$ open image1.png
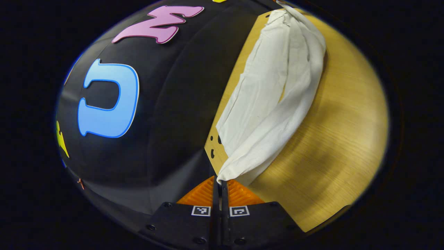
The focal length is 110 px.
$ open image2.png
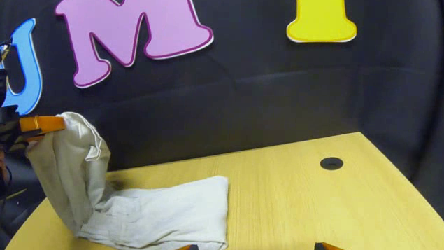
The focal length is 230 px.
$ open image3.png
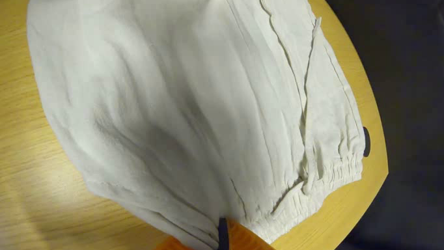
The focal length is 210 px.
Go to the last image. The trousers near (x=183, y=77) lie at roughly 14.6 cm from the camera.
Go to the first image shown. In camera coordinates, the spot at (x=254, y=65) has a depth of 30.4 cm.
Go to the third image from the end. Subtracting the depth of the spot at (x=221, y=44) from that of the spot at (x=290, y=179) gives -19.5 cm.
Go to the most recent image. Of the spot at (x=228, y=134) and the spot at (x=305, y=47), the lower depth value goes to the spot at (x=228, y=134).
